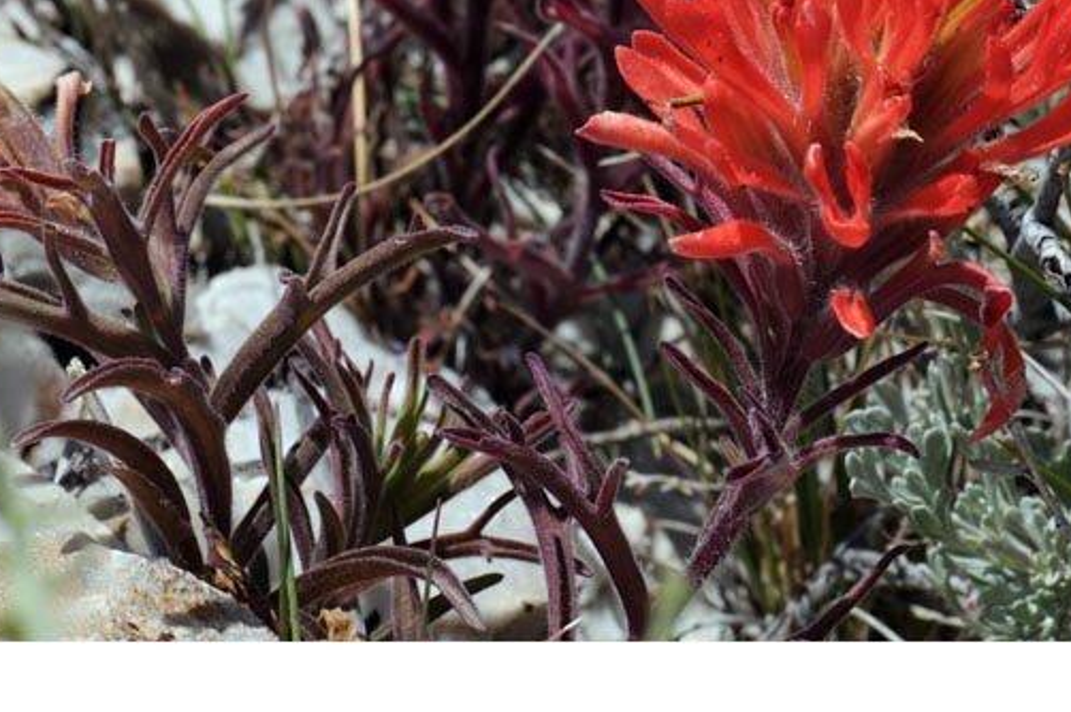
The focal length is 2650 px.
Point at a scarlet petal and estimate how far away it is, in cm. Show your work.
Location: (638, 137)
Edge pixels: (587, 122), (707, 160)
Size in pixels = sqrt((707 - 587)**2 + (160 - 122)**2) = 126 px
True size ~ 1.5 cm
Distance from the camera = focal length * true size / size in pixels = 2650 * 1.5 / 126 = 31.5 cm
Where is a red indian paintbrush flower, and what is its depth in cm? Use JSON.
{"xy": [843, 114], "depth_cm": 31.7}
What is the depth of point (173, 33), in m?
0.523
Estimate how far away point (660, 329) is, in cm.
47.6
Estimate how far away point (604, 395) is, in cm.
47.6
